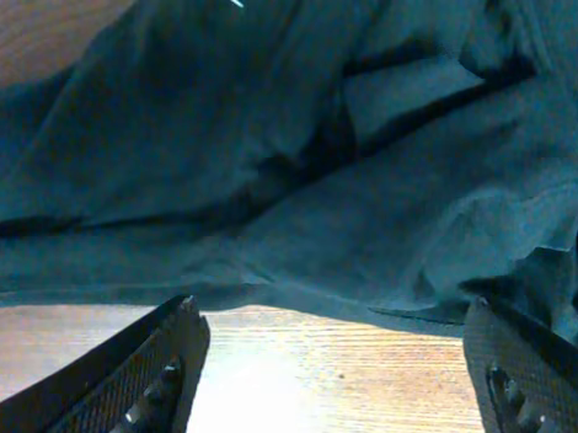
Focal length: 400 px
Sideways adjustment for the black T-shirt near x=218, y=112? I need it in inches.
left by 2.2 inches
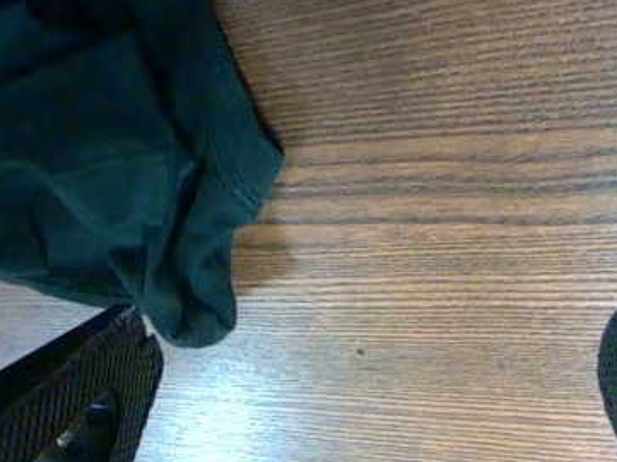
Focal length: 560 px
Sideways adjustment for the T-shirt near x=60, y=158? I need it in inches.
left by 3.9 inches
